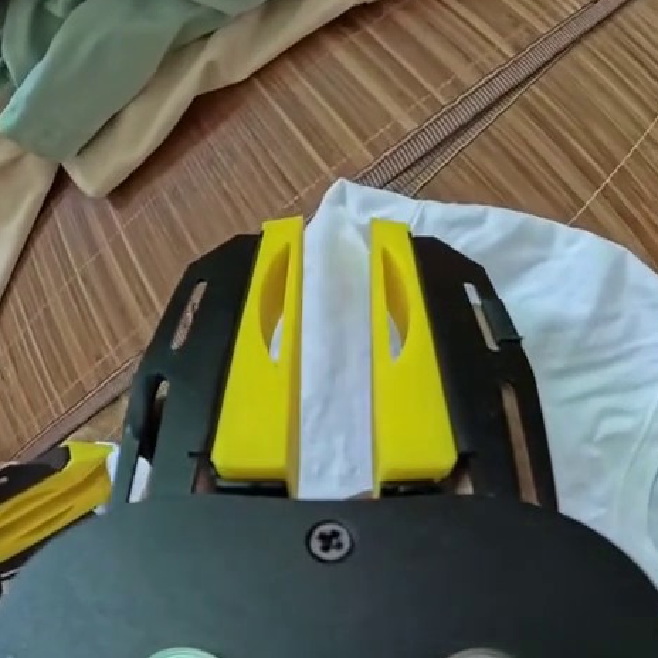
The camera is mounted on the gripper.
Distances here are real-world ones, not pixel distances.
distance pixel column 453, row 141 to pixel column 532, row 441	168 mm
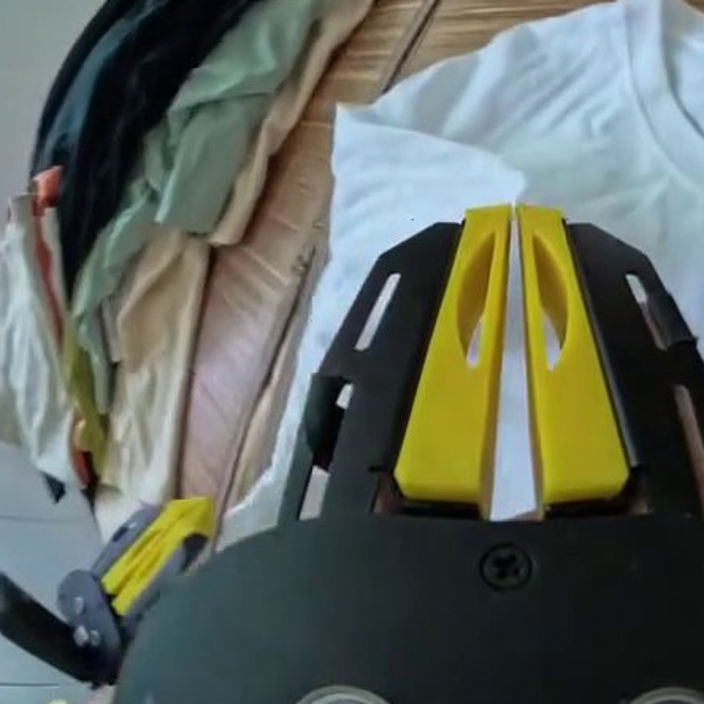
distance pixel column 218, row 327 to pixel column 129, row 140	209 mm
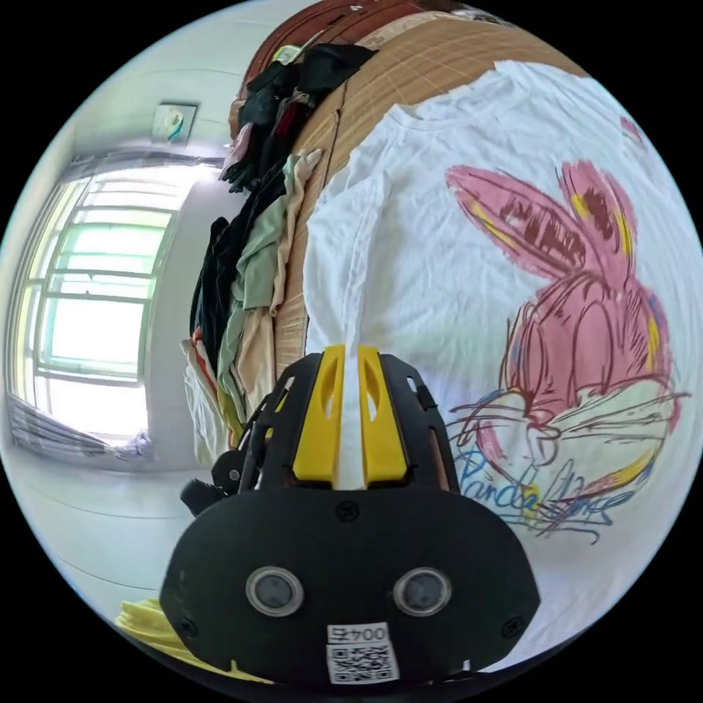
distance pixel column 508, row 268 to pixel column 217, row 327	543 mm
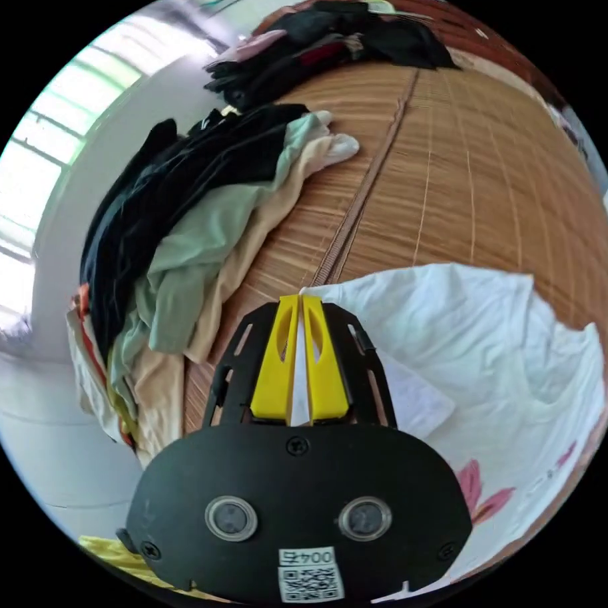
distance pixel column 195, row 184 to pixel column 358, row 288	246 mm
